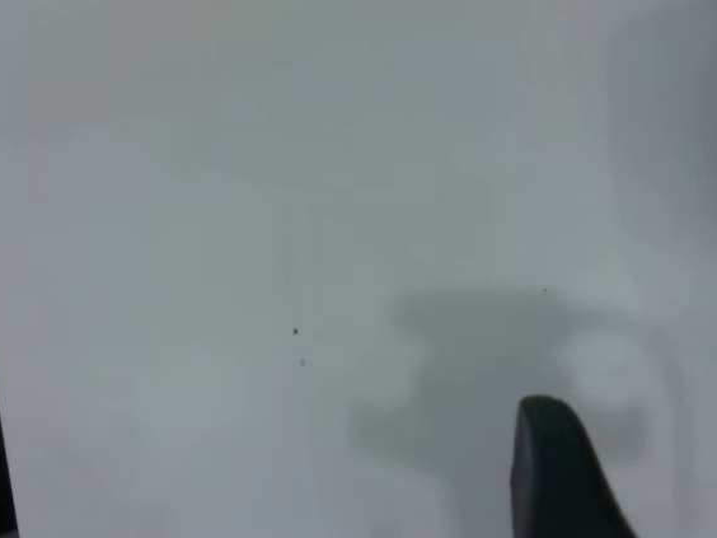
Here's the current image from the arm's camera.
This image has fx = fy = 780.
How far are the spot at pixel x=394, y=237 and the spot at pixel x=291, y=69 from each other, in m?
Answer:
Approx. 0.128 m
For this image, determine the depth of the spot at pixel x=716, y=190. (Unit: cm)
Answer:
Approx. 44.3 cm
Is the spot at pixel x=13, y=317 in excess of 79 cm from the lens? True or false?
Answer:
False
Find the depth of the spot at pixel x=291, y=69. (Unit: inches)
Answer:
Approx. 19.7 in
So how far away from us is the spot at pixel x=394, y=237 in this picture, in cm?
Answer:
Approx. 48.2 cm
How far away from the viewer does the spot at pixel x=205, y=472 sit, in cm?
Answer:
Approx. 50.2 cm
